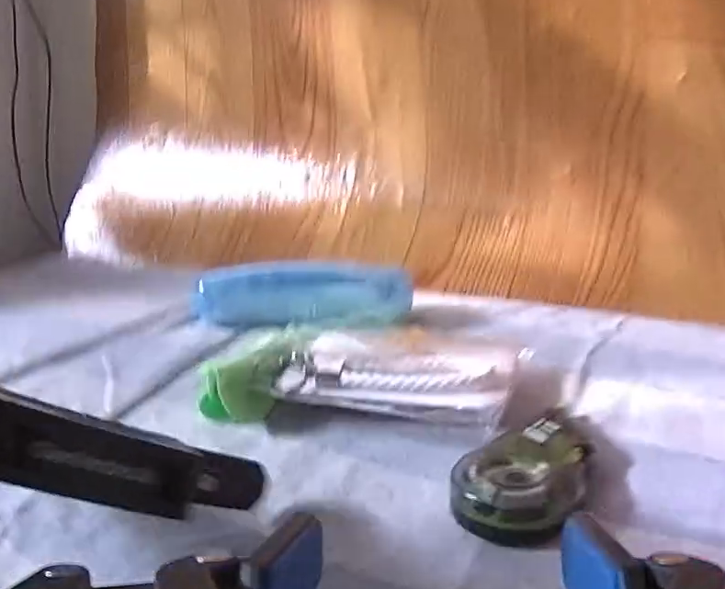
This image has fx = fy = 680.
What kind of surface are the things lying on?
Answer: A pale, wrinkled sheet
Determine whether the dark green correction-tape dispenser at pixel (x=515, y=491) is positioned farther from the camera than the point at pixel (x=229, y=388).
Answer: Nope
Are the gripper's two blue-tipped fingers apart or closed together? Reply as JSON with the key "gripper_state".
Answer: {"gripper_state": "apart"}
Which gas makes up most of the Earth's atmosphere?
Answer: Nitrogen
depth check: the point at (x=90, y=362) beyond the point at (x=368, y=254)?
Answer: Nope
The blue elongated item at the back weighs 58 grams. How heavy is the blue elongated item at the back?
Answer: It weighs 58 grams.
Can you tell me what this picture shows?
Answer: A robot gripper's view of a pale cloth-like surface holding a blue elongated item, a clear plastic packet with a green end, and a dark green correction-tape dispenser, with a wood-grain backdrop behind.
